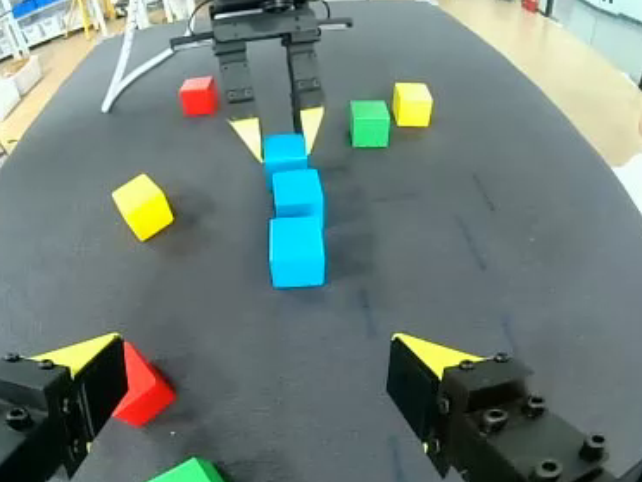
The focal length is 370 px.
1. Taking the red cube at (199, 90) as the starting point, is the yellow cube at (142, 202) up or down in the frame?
down
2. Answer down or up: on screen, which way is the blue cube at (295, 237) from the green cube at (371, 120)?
down
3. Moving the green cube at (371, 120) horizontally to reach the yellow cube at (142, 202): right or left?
left
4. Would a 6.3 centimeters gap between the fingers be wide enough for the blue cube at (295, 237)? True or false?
true
